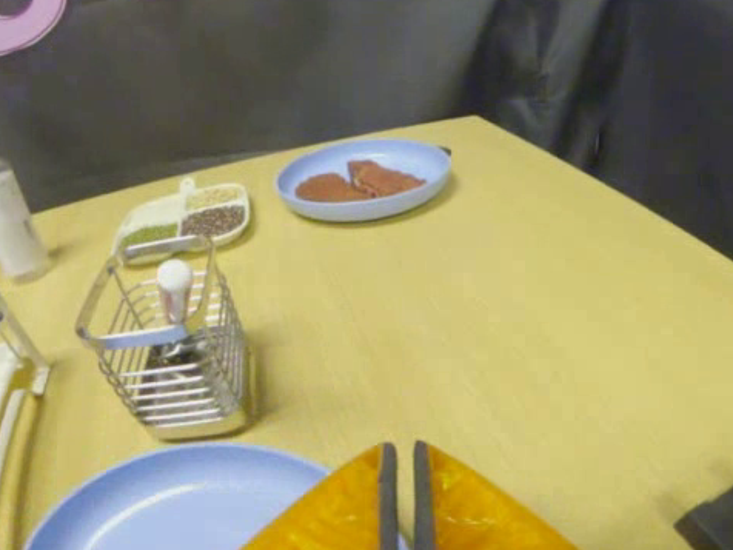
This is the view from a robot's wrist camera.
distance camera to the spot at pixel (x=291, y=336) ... 0.386 metres
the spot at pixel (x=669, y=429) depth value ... 0.257 metres
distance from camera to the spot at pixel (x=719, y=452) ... 0.232 metres
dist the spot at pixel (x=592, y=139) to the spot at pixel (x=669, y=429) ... 0.918 metres
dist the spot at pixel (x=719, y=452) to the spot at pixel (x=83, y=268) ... 0.624 metres
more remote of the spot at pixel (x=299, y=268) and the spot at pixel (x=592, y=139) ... the spot at pixel (x=592, y=139)
